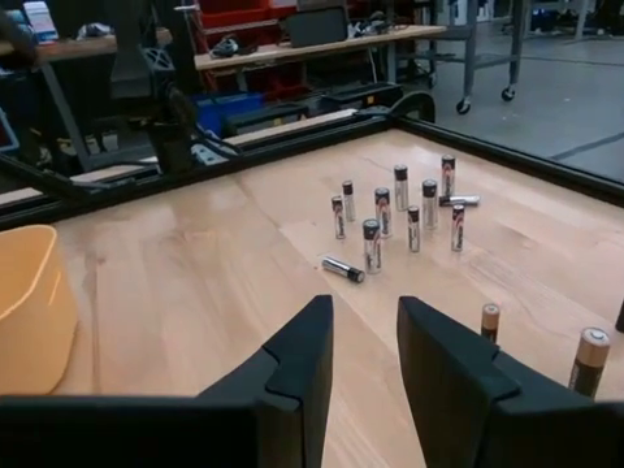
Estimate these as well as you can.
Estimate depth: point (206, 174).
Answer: Its depth is about 62.1cm.
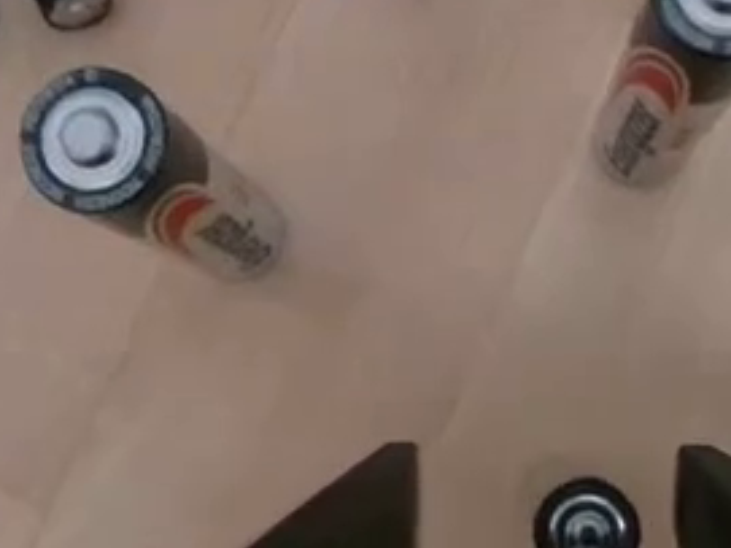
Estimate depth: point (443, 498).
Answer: Its depth is about 12.0cm.
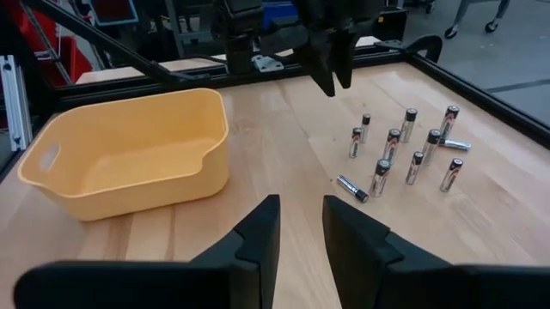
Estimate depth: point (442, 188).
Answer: Its depth is about 32.2cm.
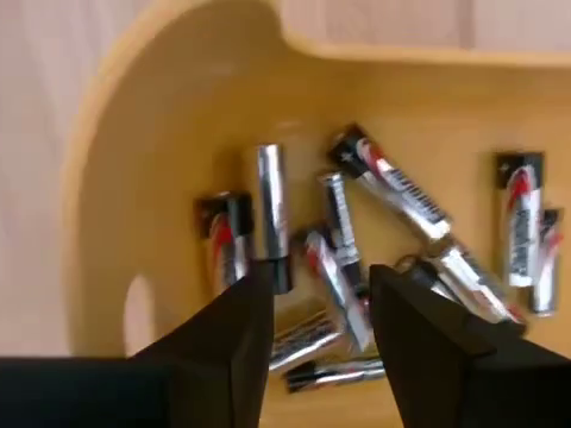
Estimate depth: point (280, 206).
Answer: Its depth is about 12.5cm.
